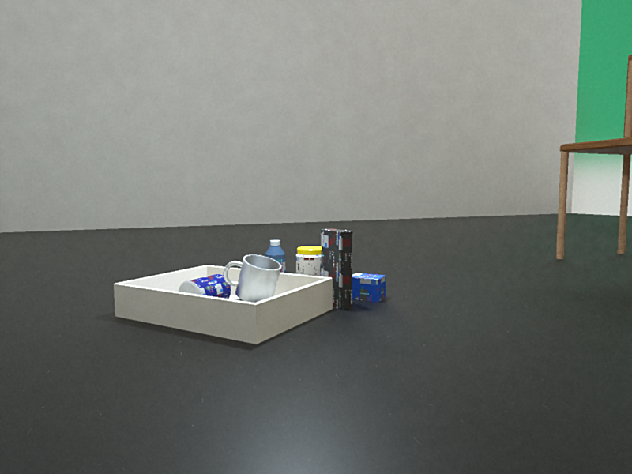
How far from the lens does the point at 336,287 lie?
1.137m

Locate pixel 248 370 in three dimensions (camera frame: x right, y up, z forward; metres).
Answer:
(-0.107, -0.211, 0.754)

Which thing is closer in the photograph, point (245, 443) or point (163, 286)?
point (245, 443)

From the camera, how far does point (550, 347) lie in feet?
2.798

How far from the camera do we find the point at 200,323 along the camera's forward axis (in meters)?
0.947

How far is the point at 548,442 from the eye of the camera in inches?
21.06

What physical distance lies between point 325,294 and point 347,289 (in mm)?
62

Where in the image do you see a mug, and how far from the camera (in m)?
(255, 278), 1.040 m

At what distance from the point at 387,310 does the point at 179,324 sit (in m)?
0.474

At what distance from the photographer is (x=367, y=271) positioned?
1.656 m

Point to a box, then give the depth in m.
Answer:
[368, 287], 1.207 m

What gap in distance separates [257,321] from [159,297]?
252mm

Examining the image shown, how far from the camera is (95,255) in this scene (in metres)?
2.085

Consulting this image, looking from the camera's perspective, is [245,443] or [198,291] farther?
[198,291]

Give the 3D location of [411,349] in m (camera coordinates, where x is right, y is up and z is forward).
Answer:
(0.170, -0.201, 0.847)

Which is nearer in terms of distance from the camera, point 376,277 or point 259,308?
point 259,308

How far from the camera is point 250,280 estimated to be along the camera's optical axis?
104.3 cm

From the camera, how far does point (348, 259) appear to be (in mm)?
1127

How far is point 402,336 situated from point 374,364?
0.167m
